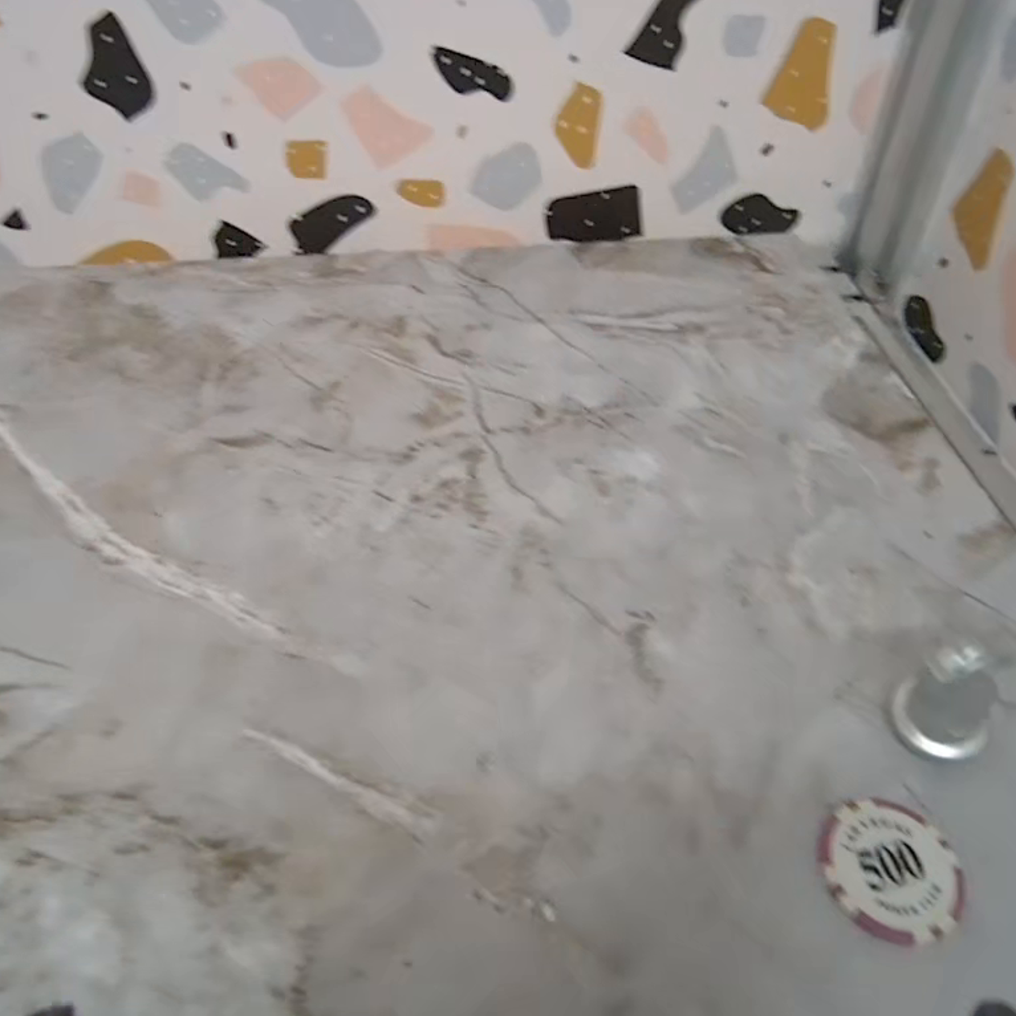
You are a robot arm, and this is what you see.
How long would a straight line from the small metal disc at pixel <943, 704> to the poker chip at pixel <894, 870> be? 0.047 m.
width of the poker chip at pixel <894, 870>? 0.042 m.
